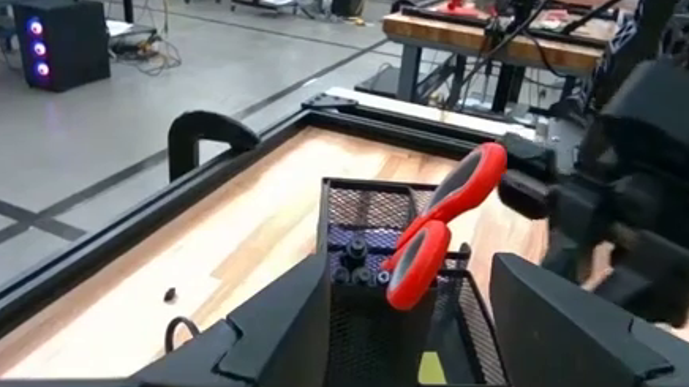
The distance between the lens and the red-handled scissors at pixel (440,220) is 8.3 in.
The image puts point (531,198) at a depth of 11.5 in.
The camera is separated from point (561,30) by 57.6 in.
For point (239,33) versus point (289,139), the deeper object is point (239,33).
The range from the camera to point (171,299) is 14.1 in.
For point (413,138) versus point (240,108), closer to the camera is point (413,138).
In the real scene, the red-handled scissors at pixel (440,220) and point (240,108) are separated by 116.1 in, point to point.
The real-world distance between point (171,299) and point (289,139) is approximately 12.0 in.
